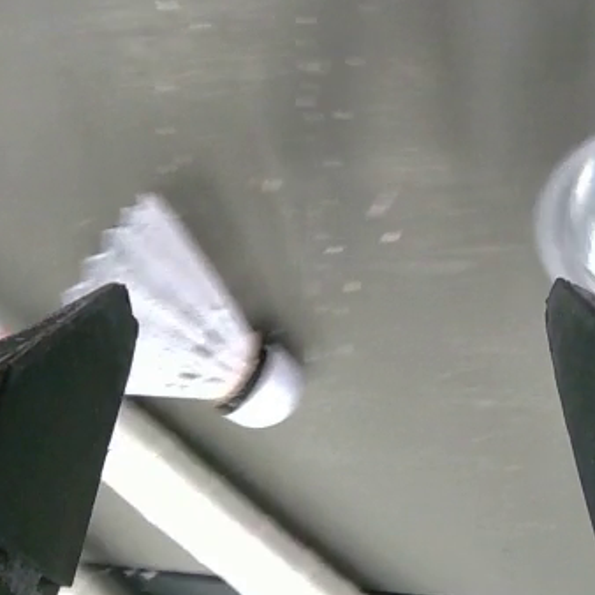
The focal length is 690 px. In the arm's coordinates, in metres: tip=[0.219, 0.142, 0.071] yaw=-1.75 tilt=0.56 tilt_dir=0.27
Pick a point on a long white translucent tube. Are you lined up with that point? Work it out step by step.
Long white translucent tube: at (154, 470)
Where the gripper would land: (398, 198)
Gap right in the image ≈ -0.082 m
Gap up in the image ≈ -0.108 m
Image right, in the arm's axes = (cos(yaw), sin(yaw)) = (cos(-1.75), sin(-1.75)) = (-0.178, -0.984)
Image up, in the arm's axes = (-sin(yaw), cos(yaw)) = (0.984, -0.178)
Move = gap right * image right + gap up * image up = -0.082 * (-0.178, -0.984) + (-0.108) * (0.984, -0.178) = (-0.092, 0.100) m
New position = tip + move = (0.219, 0.142) + (-0.092, 0.100) = (0.127, 0.242) m
Distance to move = sqrt((-0.092)^2 + 0.100^2) = 0.136 m
Lined up (within 0.02 m)? 0.136 >= 0.02, so no
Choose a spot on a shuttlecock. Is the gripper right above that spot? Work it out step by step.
Shuttlecock: at (201, 351)
Where the gripper would land: (398, 198)
Gap right in the image ≈ -0.053 m
Gap up in the image ≈ -0.045 m
Image right, in the arm's axes = (cos(yaw), sin(yaw)) = (cos(-1.75), sin(-1.75)) = (-0.178, -0.984)
Image up, in the arm's axes = (-sin(yaw), cos(yaw)) = (0.984, -0.178)
Move = gap right * image right + gap up * image up = -0.053 * (-0.178, -0.984) + (-0.045) * (0.984, -0.178) = (-0.035, 0.060) m
New position = tip + move = (0.219, 0.142) + (-0.035, 0.060) = (0.184, 0.202) m
Distance to move = sqrt((-0.035)^2 + 0.060^2) = 0.069 m
Lined up (within 0.02 m)? 0.069 >= 0.02, so no
